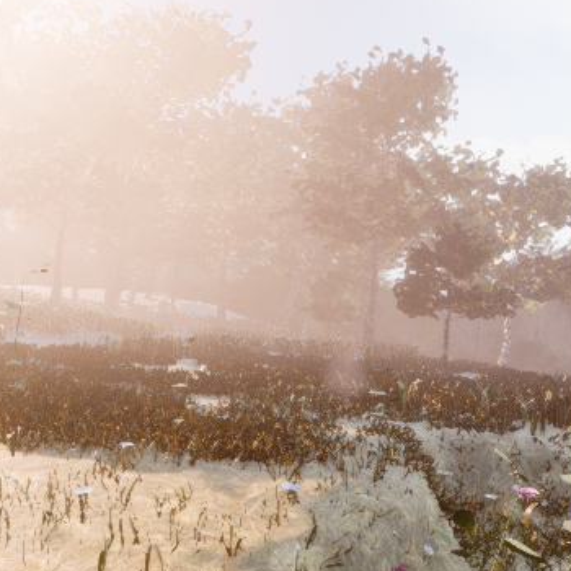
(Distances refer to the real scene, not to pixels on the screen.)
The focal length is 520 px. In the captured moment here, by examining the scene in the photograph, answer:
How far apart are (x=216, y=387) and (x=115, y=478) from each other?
8379 millimetres

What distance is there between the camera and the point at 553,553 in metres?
8.33

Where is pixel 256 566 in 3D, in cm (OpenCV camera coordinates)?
(-28, 259, 492)

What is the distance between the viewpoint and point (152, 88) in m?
54.6

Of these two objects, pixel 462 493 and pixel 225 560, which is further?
pixel 462 493

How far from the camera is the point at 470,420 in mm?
13991

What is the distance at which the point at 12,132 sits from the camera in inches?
1603

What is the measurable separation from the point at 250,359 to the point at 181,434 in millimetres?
17471

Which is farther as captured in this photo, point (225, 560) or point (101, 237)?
point (101, 237)

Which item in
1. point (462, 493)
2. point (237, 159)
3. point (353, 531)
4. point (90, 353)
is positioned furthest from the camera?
point (237, 159)

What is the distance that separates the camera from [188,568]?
15.8ft

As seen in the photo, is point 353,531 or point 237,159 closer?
point 353,531

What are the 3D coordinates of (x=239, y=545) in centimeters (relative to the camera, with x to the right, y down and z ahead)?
(-47, 250, 512)

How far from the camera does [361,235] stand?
4752 cm

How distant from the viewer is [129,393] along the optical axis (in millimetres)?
11945

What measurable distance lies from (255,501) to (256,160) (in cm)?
5039

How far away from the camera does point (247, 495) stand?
667cm

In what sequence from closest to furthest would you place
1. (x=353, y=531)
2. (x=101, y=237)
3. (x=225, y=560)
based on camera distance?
(x=225, y=560) → (x=353, y=531) → (x=101, y=237)

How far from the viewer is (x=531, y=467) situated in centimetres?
1194

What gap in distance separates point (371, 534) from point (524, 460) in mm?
7024

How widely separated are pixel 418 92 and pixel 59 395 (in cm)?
4451

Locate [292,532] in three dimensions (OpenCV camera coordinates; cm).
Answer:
(5, 264, 573)

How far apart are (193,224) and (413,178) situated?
37.3 meters
